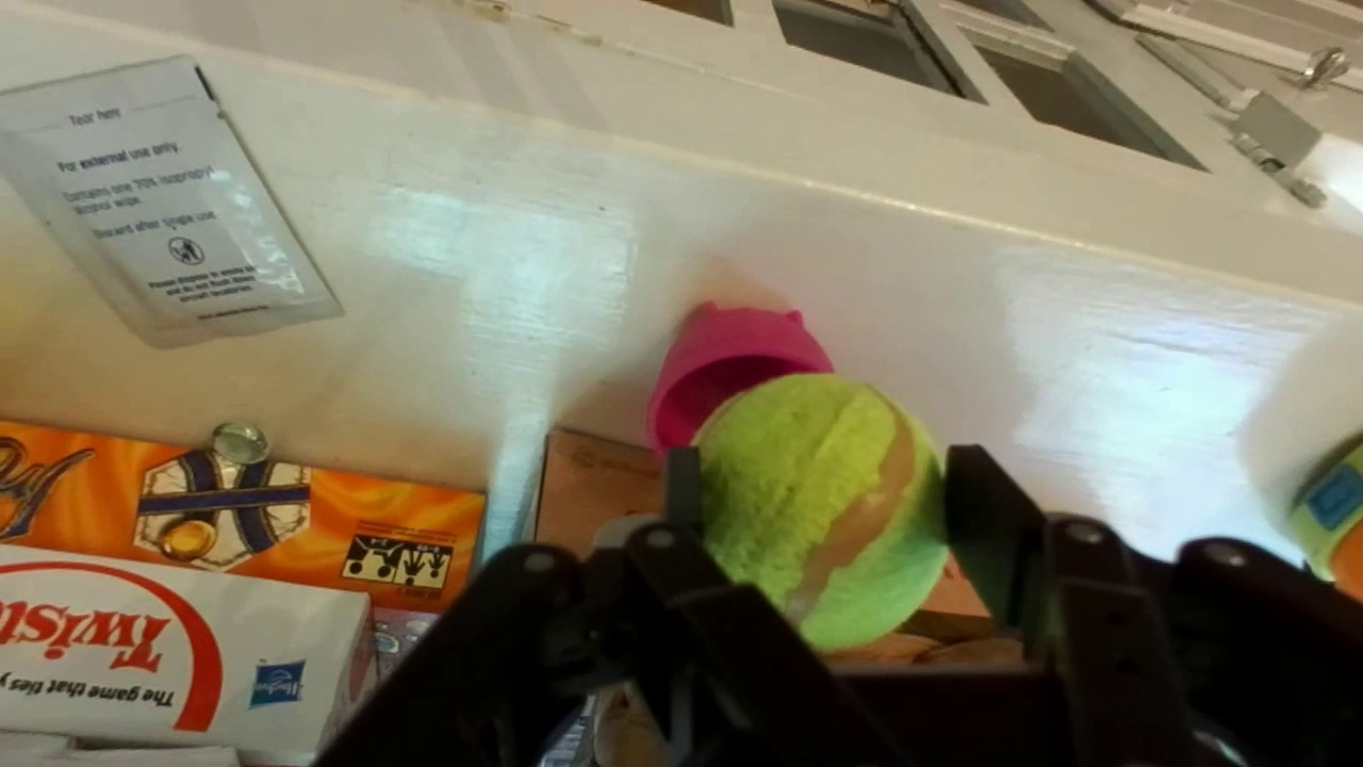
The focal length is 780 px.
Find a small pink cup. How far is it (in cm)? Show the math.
Location: (746, 338)
Edges: (651, 396), (803, 318)
Apparent size = sqrt((803 - 651)^2 + (396 - 318)^2) = 171 px
Actual size: about 5.0 cm
Distance = focal length * actual size / apparent size = 780 * 5.0 / 171 = 22.8 cm
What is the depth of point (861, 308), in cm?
24.3
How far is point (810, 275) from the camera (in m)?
0.233
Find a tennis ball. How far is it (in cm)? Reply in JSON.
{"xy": [814, 522], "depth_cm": 15.3}
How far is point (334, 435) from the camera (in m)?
0.273
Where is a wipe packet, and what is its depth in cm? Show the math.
Location: (170, 212)
Edges: (71, 74), (229, 336)
Apparent size = sqrt((229 - 71)^2 + (336 - 74)^2) = 306 px
Actual size: about 7.9 cm
Distance = focal length * actual size / apparent size = 780 * 7.9 / 306 = 20.1 cm
